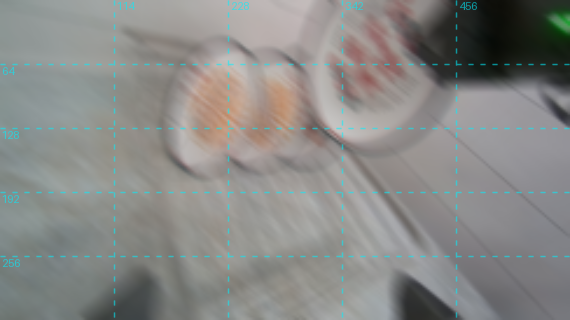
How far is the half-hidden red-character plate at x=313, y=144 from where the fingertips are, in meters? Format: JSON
{"result_m": 0.352}
